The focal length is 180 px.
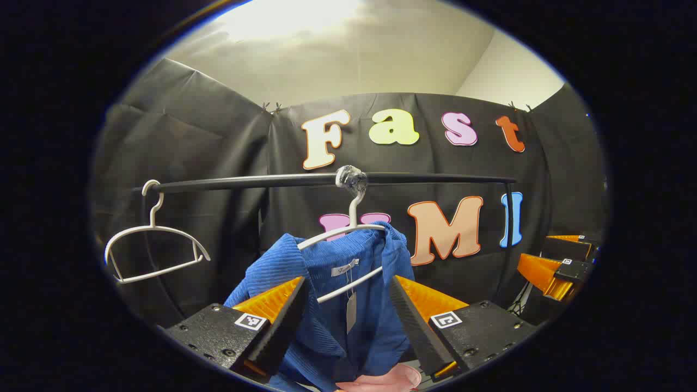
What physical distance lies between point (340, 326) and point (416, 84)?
168.5 centimetres

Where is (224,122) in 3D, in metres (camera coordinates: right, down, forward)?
(-0.591, -0.416, 0.602)

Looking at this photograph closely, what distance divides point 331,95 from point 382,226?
4.113ft

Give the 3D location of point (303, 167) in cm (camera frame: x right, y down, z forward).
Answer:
(-21.9, -17.2, 83.0)

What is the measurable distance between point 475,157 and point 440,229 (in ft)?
1.43

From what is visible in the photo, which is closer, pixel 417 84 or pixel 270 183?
pixel 270 183

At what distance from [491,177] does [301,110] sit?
42.74 inches

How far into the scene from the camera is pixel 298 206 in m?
0.84

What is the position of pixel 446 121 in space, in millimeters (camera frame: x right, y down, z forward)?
(528, -469, 733)

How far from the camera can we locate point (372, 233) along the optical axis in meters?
0.28

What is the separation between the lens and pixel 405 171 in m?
0.69

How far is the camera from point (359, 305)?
24.3cm

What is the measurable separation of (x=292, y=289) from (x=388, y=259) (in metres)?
0.18

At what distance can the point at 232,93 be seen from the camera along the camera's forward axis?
0.61 meters

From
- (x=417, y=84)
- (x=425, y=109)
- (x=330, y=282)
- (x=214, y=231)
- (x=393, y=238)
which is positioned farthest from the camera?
(x=417, y=84)

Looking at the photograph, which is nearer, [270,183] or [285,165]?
[270,183]

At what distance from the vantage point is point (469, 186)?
25.23 inches

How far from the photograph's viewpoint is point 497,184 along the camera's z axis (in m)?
0.57

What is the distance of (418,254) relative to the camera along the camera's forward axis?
63.6 centimetres

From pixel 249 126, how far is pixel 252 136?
0.262 feet

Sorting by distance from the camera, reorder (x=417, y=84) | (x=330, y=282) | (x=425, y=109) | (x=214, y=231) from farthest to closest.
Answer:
(x=417, y=84) > (x=425, y=109) > (x=214, y=231) > (x=330, y=282)

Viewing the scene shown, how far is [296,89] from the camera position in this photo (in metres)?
1.09

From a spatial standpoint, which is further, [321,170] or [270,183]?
[321,170]
